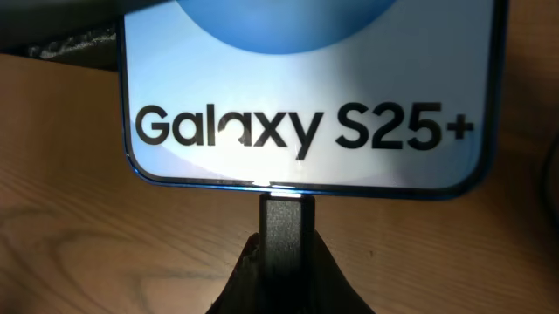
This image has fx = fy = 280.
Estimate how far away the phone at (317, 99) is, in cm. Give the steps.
Physical size ≈ 8.3 cm
Endpoints: (122, 99), (498, 99)
Apparent size = 498 - 122 = 376 px
Distance from the camera = focal length * physical size / apparent size = 280 * 8.3 / 376 = 6.2 cm
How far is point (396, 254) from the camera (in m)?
0.249
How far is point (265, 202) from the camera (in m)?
0.067
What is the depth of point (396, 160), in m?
0.059
